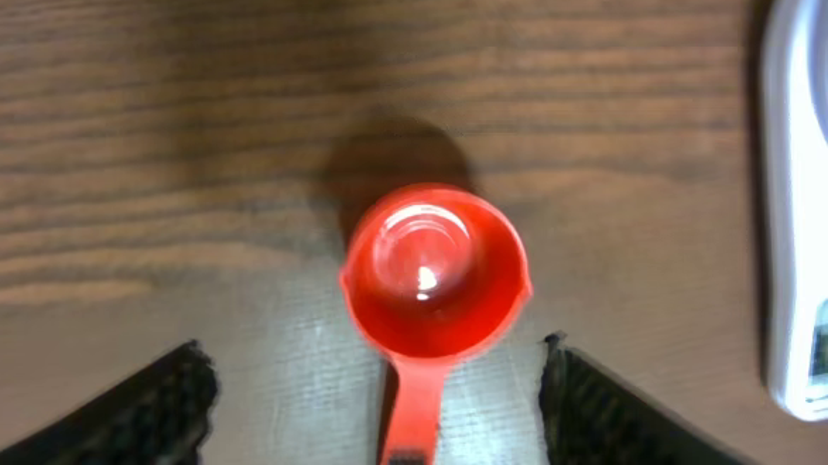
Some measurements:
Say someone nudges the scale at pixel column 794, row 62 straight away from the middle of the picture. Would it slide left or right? Right
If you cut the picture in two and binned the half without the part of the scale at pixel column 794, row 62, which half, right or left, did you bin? Left
